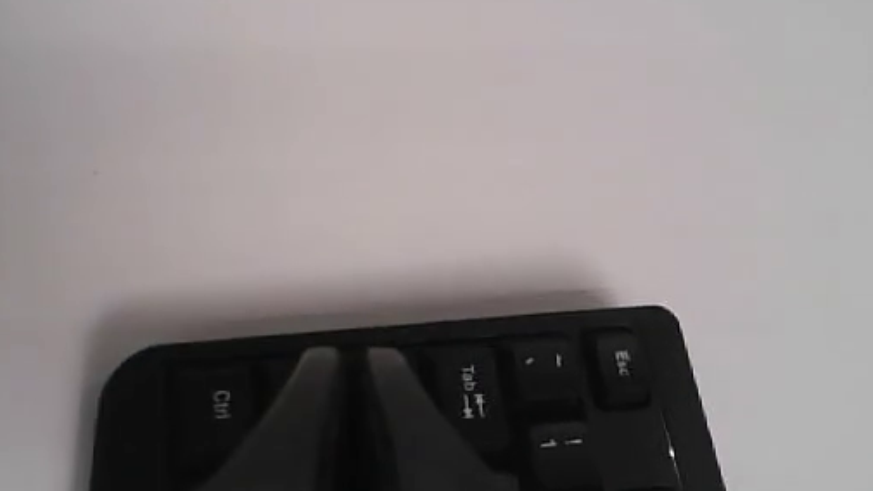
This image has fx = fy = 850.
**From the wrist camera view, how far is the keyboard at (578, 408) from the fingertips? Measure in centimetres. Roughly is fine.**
about 9 centimetres

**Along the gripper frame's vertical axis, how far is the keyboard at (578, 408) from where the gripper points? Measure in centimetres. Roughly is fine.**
down 4 centimetres

